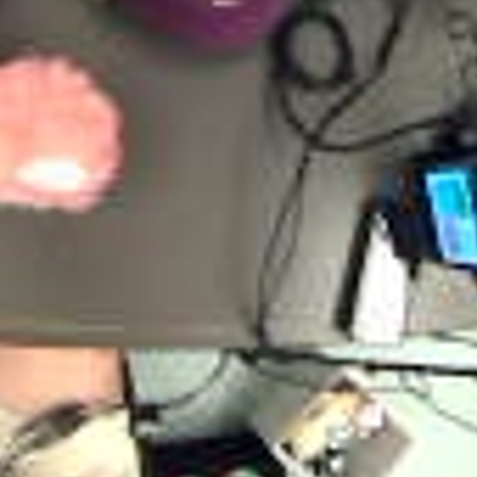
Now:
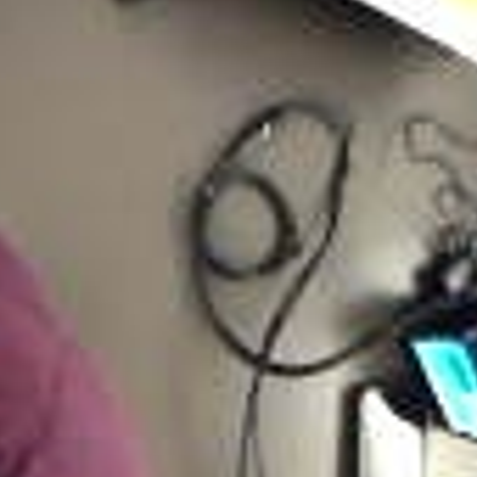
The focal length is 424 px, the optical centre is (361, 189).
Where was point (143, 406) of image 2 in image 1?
[207, 157]
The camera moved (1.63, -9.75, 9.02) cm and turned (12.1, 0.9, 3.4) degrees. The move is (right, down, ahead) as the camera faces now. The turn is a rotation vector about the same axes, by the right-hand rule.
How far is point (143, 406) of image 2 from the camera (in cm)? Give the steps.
Same point in image 1: (207, 157)
Lens distortion: too large to triangulate
Depth ≈ 25.3 cm
